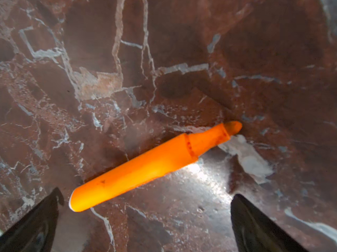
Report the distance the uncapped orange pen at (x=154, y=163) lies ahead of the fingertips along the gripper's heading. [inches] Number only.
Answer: 0.5
